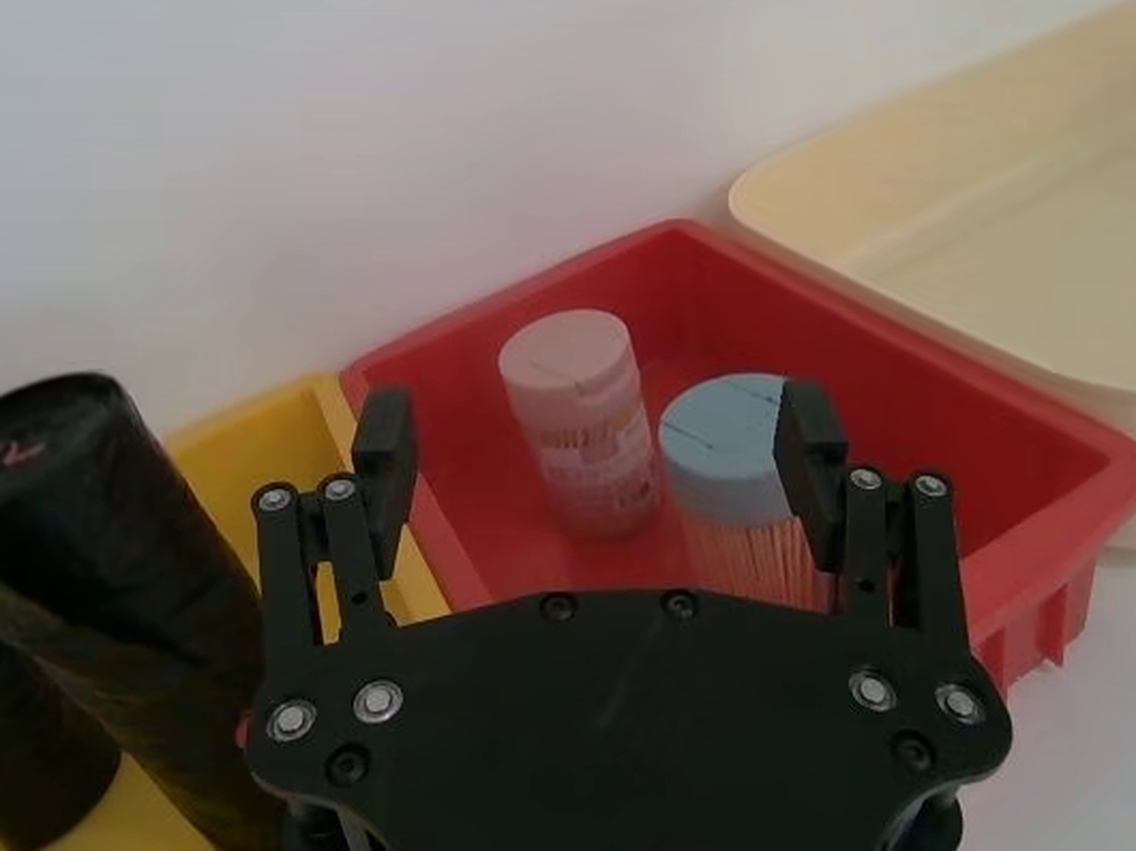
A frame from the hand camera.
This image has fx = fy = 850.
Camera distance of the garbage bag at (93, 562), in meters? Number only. 0.175
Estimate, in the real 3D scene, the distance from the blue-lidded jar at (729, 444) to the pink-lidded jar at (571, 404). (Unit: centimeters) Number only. 7.0
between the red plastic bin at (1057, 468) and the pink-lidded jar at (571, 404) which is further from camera pink-lidded jar
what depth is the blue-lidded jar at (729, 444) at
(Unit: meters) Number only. 0.247
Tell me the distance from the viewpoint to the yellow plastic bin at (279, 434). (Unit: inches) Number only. 14.0
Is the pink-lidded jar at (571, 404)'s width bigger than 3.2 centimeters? yep
